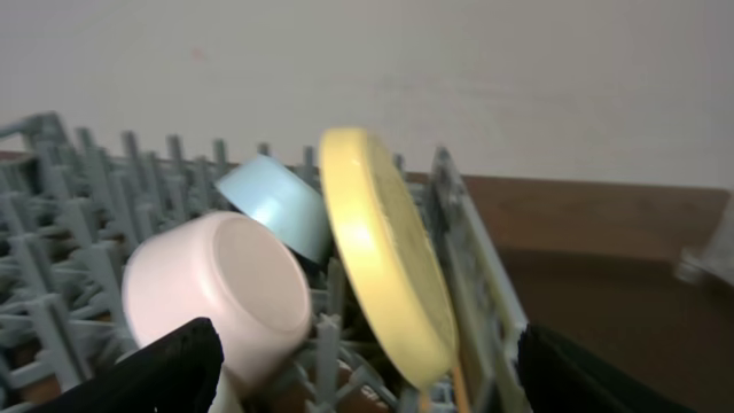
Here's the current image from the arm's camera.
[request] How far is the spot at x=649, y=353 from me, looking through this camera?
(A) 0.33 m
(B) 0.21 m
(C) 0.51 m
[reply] (A)
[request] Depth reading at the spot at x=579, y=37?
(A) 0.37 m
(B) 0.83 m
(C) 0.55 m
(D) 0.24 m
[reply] (C)
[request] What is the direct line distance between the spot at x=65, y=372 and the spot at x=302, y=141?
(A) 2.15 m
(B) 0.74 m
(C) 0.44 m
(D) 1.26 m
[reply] (C)
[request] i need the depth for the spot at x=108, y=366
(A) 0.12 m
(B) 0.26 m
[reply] (B)
